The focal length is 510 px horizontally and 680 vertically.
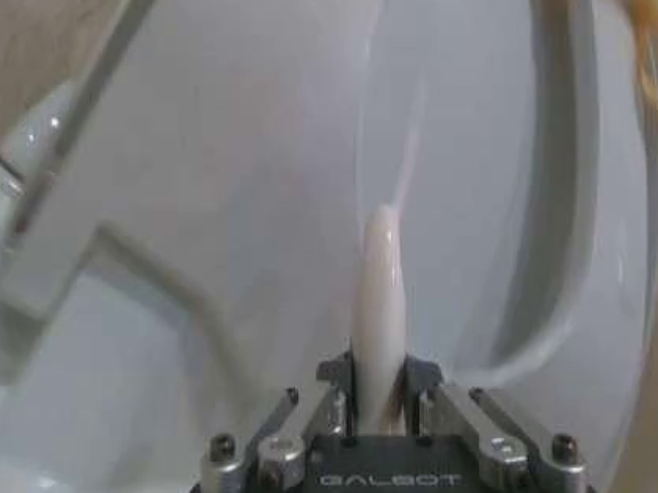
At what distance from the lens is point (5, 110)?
19.01 inches

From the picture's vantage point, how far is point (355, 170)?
0.814ft

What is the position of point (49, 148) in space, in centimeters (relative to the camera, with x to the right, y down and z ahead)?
(-11.4, -3.0, 21.1)

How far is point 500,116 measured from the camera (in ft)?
1.269

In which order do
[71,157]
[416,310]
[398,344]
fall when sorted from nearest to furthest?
1. [398,344]
2. [71,157]
3. [416,310]

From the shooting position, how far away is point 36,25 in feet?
1.578

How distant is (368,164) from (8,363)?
204 millimetres

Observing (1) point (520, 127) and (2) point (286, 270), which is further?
(1) point (520, 127)

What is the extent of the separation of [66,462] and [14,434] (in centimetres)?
2.4

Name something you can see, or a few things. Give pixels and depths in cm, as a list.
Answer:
- cream handle (382, 281): 18.7 cm

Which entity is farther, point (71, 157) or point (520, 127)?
point (520, 127)

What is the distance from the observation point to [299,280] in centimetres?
25.4

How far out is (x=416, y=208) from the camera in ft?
1.137

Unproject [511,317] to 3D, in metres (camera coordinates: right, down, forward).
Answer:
(0.142, 0.042, 0.393)

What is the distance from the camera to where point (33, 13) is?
47.8 centimetres

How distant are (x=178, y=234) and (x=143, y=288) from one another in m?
0.029

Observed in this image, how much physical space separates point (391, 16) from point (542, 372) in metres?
0.199

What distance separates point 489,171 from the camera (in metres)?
0.382
